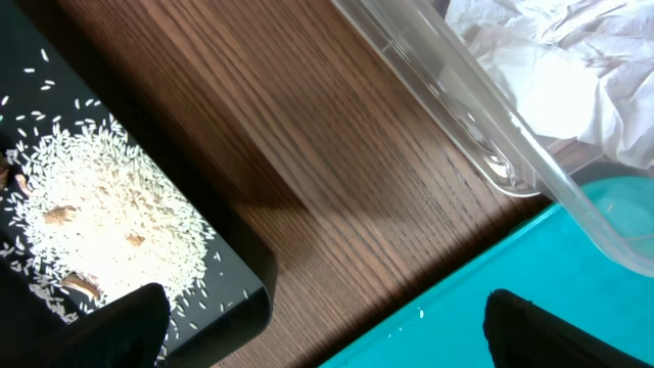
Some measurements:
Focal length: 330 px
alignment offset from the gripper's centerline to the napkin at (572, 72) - 5.1 inches right, 2.0 inches up
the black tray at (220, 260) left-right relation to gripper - left
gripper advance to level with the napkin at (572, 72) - 4.4 inches
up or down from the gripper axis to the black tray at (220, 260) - down
